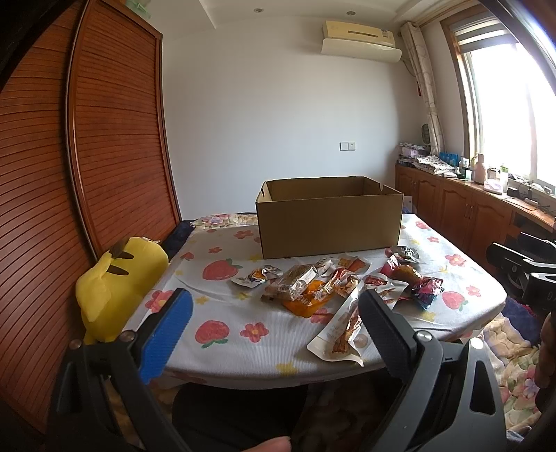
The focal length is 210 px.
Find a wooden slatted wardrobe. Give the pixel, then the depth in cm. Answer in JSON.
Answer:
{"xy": [104, 139], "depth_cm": 56.7}

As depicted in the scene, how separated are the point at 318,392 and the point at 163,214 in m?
1.088

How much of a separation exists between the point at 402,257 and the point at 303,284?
0.211m

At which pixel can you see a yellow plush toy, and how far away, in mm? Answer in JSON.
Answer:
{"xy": [115, 278], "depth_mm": 495}

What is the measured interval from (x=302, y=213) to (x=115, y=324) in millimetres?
556

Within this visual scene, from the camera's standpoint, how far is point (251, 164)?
2062 mm

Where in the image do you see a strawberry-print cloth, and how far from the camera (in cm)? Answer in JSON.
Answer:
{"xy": [222, 330], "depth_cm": 26.1}

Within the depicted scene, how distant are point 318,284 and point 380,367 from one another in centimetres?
16.4

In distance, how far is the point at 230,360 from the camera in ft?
0.704

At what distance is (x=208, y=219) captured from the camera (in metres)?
1.373

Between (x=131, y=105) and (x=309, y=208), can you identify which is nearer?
(x=309, y=208)

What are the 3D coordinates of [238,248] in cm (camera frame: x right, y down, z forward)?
(-8.8, 4.2, 49.2)

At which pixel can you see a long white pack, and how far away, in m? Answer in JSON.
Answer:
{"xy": [348, 334], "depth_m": 0.216}

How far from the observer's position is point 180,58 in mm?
1549

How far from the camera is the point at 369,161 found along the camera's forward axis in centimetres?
204.0

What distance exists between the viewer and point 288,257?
0.436m

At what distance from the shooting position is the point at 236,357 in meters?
0.218

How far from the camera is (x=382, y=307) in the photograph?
86mm

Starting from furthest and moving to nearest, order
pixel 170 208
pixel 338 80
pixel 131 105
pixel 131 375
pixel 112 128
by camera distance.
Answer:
pixel 338 80
pixel 170 208
pixel 131 105
pixel 112 128
pixel 131 375

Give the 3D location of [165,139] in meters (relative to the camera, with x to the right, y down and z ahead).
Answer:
(-0.662, -0.542, 1.068)

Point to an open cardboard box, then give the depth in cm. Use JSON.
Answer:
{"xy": [330, 217], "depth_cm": 39.6}

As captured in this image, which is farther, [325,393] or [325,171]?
[325,171]
